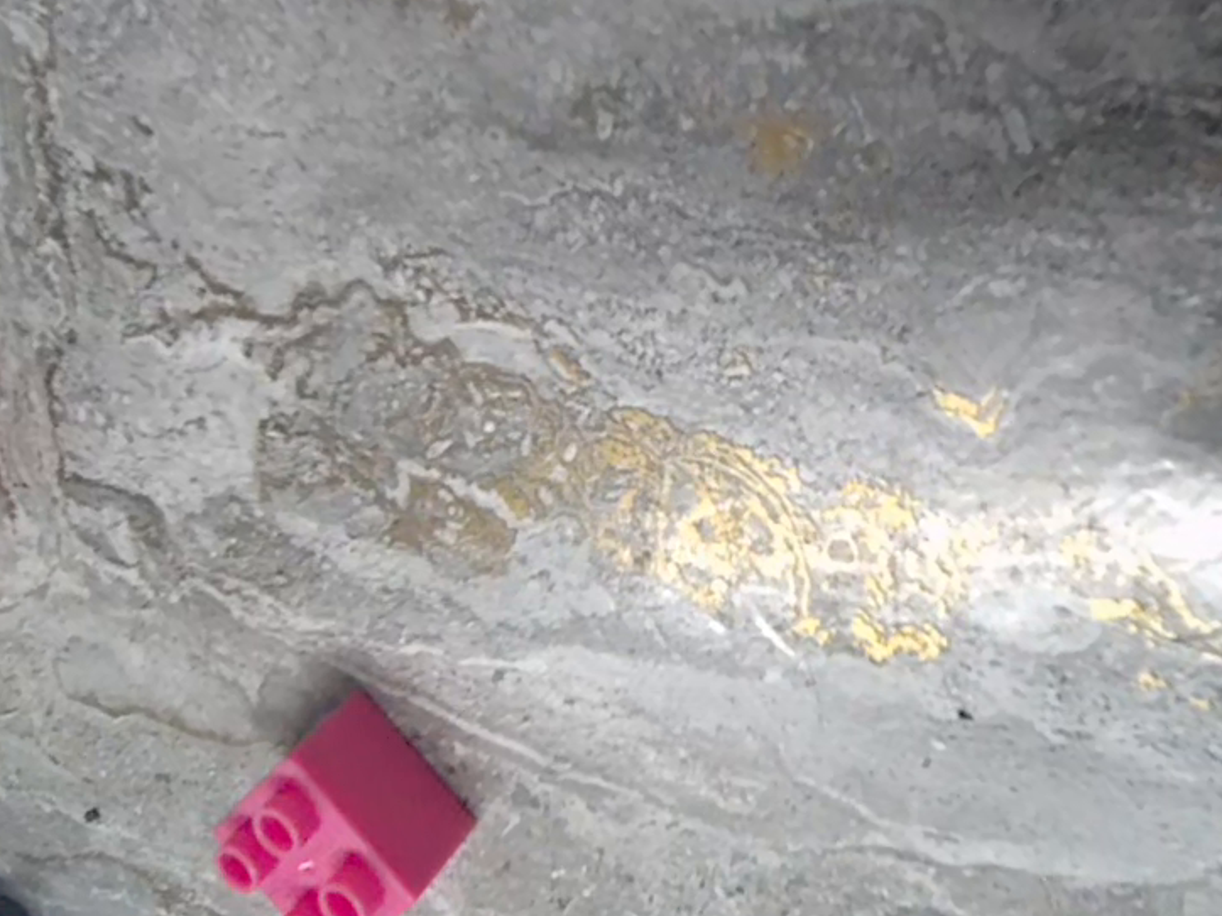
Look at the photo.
In reality, the pink brick at (347, 832) is 36 mm wide.
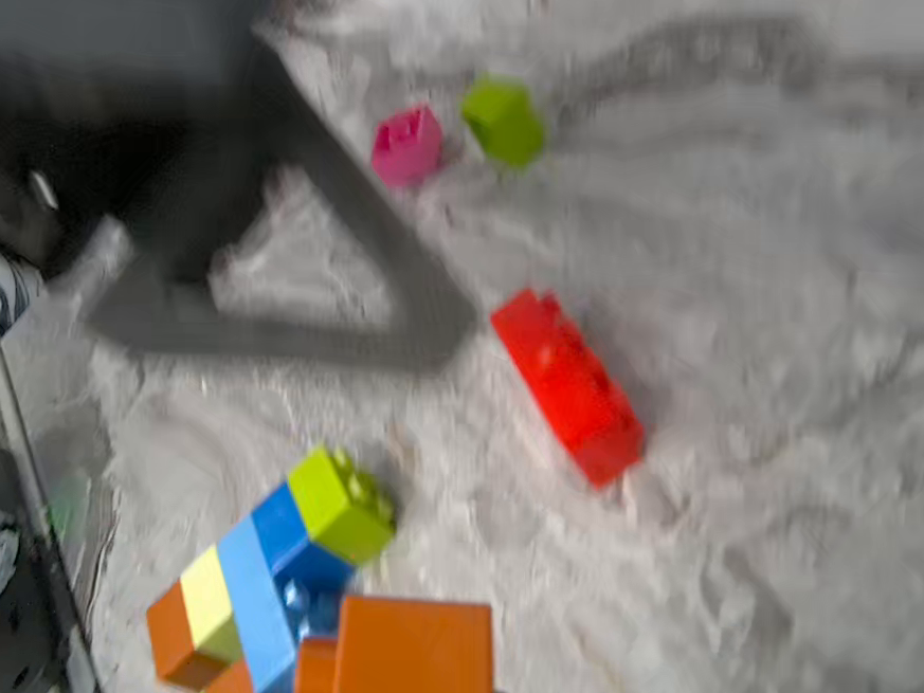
In reality, the green brick at (348, 512) is 30 mm wide.
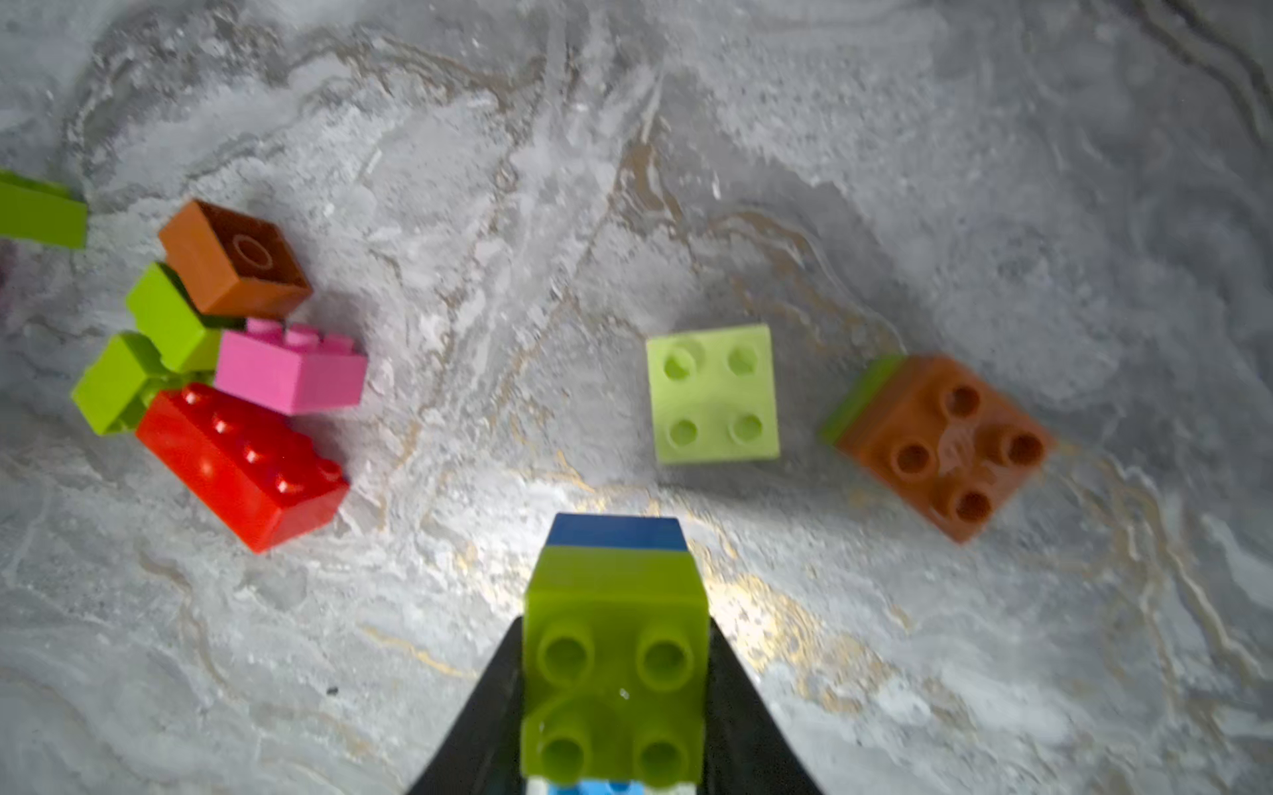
In reality, the lime green lego brick at (713, 404) is 31 mm wide.
